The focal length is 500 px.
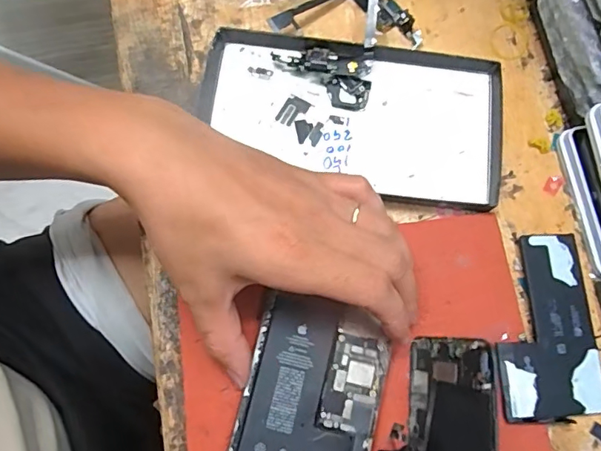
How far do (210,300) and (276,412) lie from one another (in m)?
0.076

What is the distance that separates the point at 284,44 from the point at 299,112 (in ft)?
0.156

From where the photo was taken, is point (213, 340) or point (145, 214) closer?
point (145, 214)

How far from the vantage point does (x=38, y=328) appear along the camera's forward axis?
0.414 metres

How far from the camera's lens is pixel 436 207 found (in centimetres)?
31.5

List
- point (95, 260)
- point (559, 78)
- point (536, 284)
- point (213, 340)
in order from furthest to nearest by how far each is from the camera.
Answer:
point (95, 260), point (559, 78), point (536, 284), point (213, 340)

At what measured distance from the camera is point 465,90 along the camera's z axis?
13.16 inches

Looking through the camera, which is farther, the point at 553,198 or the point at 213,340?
the point at 553,198

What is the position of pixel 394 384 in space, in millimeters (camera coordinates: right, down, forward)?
(54, 91, 284)

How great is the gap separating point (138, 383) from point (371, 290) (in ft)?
0.946

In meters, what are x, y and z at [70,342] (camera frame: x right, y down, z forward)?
(-0.190, 0.097, 0.421)

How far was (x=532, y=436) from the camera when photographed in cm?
28.0

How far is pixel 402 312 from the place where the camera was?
0.253 meters

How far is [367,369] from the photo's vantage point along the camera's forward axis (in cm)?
28.5

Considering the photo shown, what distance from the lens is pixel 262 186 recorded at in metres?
0.252

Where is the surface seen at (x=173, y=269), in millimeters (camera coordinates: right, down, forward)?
(-63, 22, 250)

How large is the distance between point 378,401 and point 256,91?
0.211m

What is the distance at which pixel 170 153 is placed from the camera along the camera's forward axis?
24.2 centimetres

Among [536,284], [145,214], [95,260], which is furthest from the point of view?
[95,260]

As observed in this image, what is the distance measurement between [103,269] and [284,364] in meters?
0.191

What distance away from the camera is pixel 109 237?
15.92 inches

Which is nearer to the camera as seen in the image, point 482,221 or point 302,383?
point 302,383

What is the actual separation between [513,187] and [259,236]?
0.601ft
